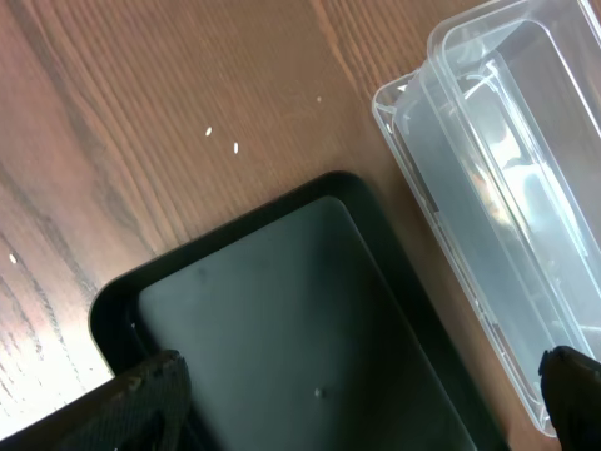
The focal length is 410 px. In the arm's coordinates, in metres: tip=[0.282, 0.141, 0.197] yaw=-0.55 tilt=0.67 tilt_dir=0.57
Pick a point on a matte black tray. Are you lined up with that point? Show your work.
Matte black tray: pixel (286, 301)
Where the gripper would land if it went straight down: (264, 310)
Gap right in the image ≈ 0.015 m
Gap up in the image ≈ 0.006 m
Image right, in the arm's axes = (cos(yaw), sin(yaw)) = (cos(-0.55), sin(-0.55)) = (0.853, -0.523)
Image up, in the arm's axes = (-sin(yaw), cos(yaw)) = (0.523, 0.853)
Move = gap right × image right + gap up × image up = 0.015 × (0.853, -0.523) + 0.006 × (0.523, 0.853) = (0.016, -0.003) m
New position = tip + move = (0.282, 0.141) + (0.016, -0.003) = (0.298, 0.138) m
Distance to move = √(0.016² + (-0.003)²) = 0.016 m
Lined up (within 0.02 m)? 0.016 < 0.02, so yes
